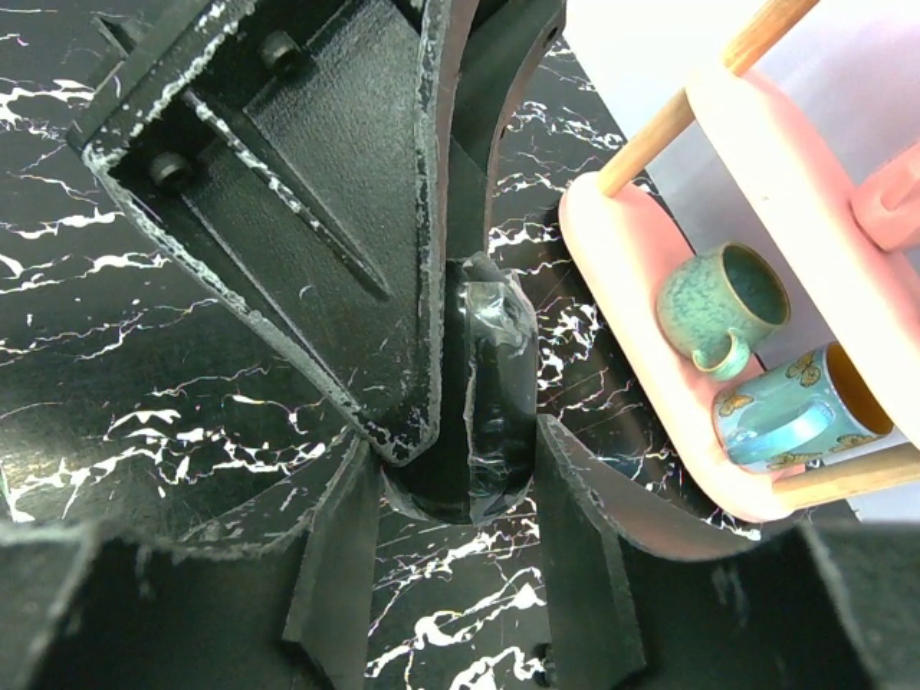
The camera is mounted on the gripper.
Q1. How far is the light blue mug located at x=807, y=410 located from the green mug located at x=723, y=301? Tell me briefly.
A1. Best guess: 11 centimeters.

